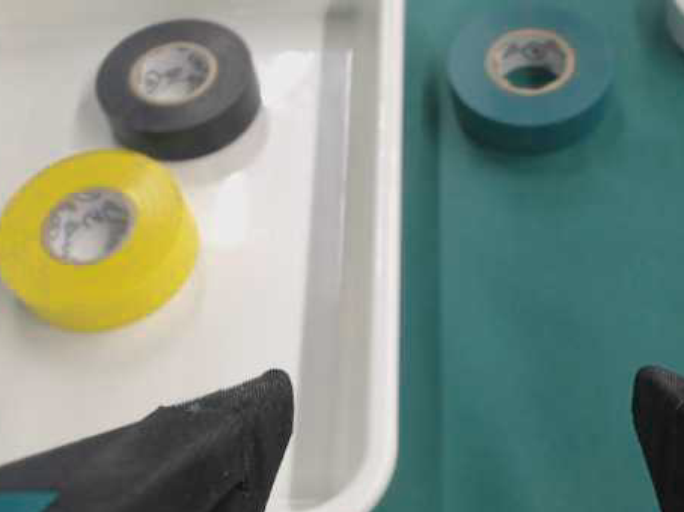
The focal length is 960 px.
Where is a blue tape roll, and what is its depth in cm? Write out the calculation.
Pixel: (538, 112)
Opposite edges: (455, 97), (613, 58)
Apparent size = √((613 - 455)² + (97 - 58)²) = 163 px
True size ≈ 7.0 cm
Depth = focal length · true size / apparent size = 960 · 7.0 / 163 = 41.2 cm
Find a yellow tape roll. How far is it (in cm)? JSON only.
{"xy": [95, 241], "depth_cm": 37.9}
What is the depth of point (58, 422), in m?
0.35
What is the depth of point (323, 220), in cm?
39.5
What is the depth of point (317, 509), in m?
0.29
